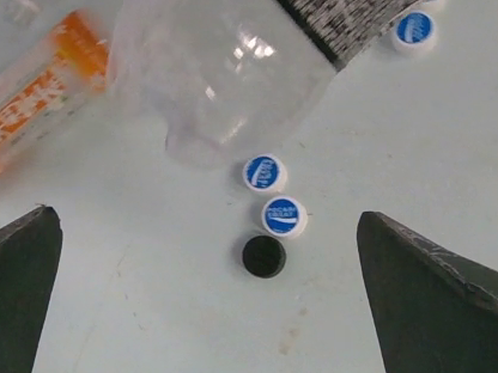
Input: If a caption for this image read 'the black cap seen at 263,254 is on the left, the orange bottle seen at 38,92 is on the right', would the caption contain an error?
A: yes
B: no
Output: A
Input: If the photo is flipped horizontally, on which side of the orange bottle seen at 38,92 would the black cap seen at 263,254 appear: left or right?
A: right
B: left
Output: B
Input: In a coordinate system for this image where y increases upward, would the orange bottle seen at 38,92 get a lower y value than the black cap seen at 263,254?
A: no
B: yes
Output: A
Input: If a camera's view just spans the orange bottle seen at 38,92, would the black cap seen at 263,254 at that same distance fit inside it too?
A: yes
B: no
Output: A
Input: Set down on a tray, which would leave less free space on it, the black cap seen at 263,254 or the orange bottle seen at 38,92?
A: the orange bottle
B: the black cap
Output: A
